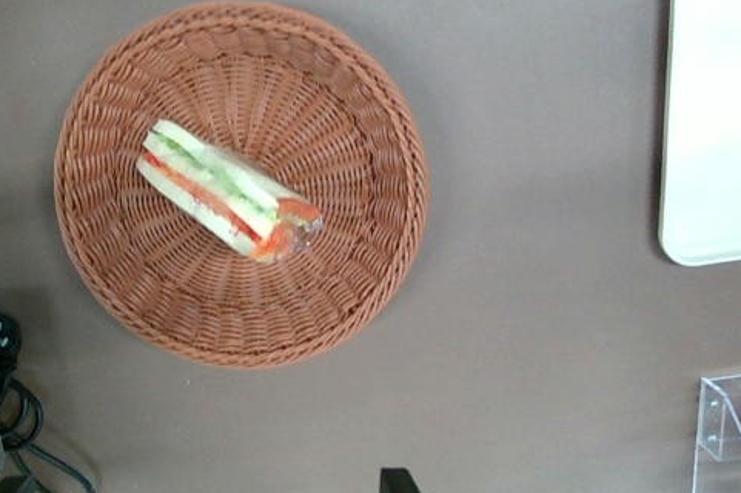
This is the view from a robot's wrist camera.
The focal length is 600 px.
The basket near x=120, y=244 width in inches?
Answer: around 11.5 inches
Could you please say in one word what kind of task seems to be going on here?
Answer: Pick-and-place
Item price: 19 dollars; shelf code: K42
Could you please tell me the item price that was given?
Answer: 19 dollars
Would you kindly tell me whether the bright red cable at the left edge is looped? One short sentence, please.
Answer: The cable at the left edge is black, not red, and it is looped.
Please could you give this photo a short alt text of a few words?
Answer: Sandwich in a round wicker basket
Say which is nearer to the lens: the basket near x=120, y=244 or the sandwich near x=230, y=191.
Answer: the sandwich
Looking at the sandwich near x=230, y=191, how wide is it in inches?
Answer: around 2.1 inches
